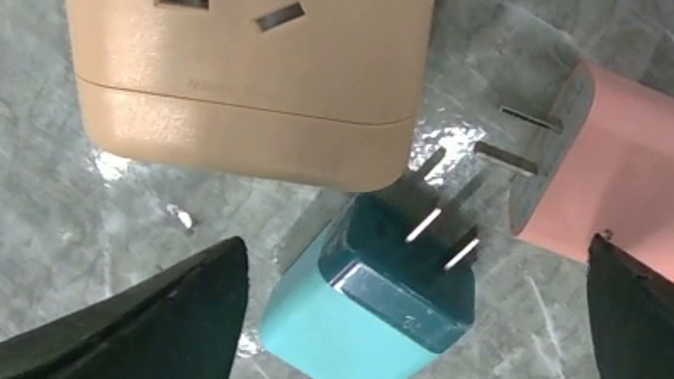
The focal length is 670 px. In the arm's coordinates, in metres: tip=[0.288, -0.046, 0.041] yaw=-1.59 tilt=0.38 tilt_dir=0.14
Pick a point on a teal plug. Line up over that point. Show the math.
Teal plug: at (374, 301)
Spot straight below the gripper: (426, 186)
Gap right in the picture ≈ -0.011 m
Gap up in the picture ≈ -0.017 m
Picture right, in the arm's axes = (cos(yaw), sin(yaw)) = (cos(-1.59), sin(-1.59)) = (-0.019, -1.000)
Picture up, in the arm's axes = (-sin(yaw), cos(yaw)) = (1.000, -0.019)
Move = gap right × picture right + gap up × picture up = -0.011 × (-0.019, -1.000) + (-0.017) × (1.000, -0.019) = (-0.017, 0.011) m
Goal = tip + move = (0.288, -0.046) + (-0.017, 0.011) = (0.271, -0.035) m
Distance to move = √((-0.017)² + 0.011²) = 0.02025 m
Already lined up (within 0.02 m)? 0.02025 ≥ 0.02, so no
